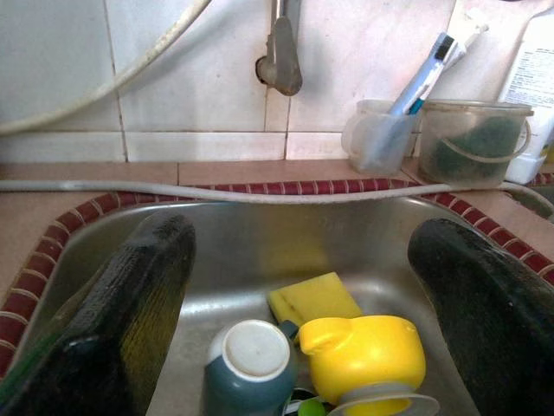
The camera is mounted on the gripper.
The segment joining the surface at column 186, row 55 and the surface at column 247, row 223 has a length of 18.3 centimeters.
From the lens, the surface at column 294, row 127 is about 43.2 centimeters away.
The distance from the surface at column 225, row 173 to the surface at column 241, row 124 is 6.3 centimeters.
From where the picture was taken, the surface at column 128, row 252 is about 7.3 centimeters away.
